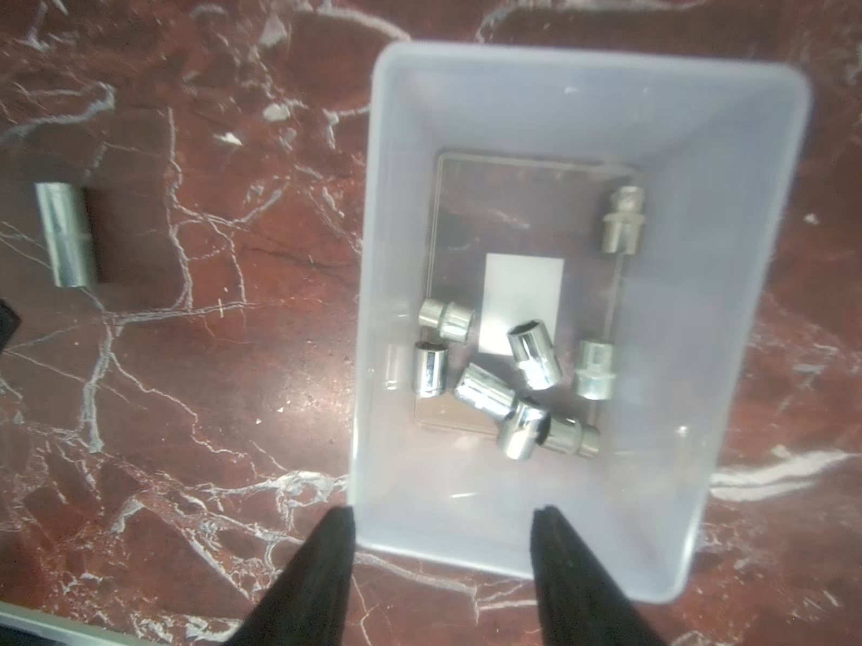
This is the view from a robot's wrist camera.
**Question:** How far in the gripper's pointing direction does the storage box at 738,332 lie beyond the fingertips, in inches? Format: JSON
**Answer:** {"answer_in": 1.0}

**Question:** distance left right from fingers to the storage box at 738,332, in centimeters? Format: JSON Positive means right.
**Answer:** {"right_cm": 8.1}

